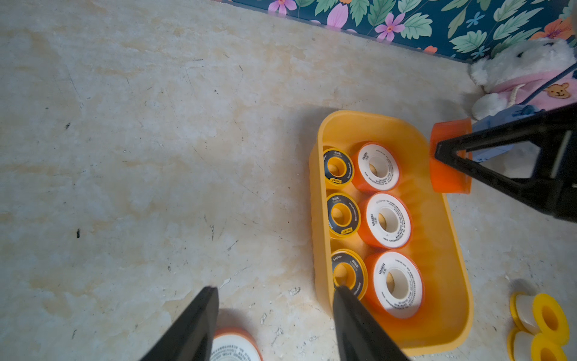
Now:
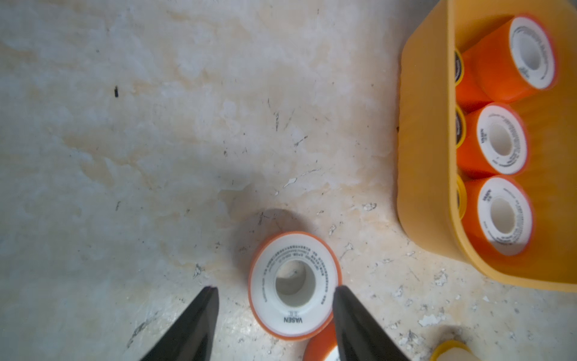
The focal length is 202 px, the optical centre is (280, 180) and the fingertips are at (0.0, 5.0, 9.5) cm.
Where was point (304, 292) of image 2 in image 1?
out of view
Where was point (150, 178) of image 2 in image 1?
[103, 303]
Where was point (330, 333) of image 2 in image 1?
out of view
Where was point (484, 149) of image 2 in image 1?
[374, 231]
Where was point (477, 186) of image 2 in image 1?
[372, 262]
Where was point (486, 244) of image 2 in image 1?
[385, 313]
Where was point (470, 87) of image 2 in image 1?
[360, 181]
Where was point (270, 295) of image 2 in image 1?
out of view
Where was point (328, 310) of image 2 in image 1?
out of view
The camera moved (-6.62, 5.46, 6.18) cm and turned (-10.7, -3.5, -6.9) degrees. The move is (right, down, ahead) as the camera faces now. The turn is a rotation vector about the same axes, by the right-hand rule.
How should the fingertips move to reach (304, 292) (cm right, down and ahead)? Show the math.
In image 1: out of view, so can't triangulate
Estimated depth: about 16.2 cm
Right of the camera: about 2.0 cm
Down from the camera: about 8.4 cm
From the fingertips = (right, down, depth) - fingertips = (2.0, 8.4, 16.2) - (0.0, 5.0, 9.5) = (2.0, 3.4, 6.7) cm
Between the fingers? no
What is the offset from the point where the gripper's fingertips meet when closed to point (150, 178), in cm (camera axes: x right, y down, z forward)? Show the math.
In image 1: (103, 303)
Lens distortion: small, but non-square pixels can throw off triangulation
Estimated depth: about 16.3 cm
Right of the camera = (x - centre x) * depth / focal length = (150 - 280) * 16.3 / 202 = -10.5 cm
Down from the camera = (y - centre y) * depth / focal length = (178 - 180) * 16.3 / 202 = -0.2 cm
From the fingertips = (right, down, depth) - fingertips = (-10.5, -0.2, 16.3) - (0.0, 5.0, 9.5) = (-10.5, -5.2, 6.8) cm
Between the fingers? no
